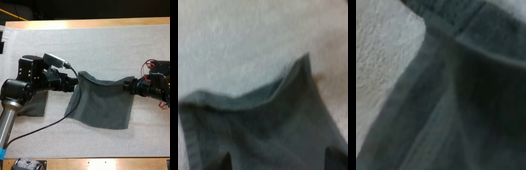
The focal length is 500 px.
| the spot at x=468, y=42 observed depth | 32.6 cm |
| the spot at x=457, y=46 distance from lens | 33.0 cm |
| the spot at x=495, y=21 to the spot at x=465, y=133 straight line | 7.6 cm |
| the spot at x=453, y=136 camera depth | 31.9 cm |
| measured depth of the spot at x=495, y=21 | 32.3 cm |
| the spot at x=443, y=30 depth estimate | 34.5 cm |
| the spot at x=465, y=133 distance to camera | 31.1 cm |
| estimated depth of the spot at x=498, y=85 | 30.3 cm |
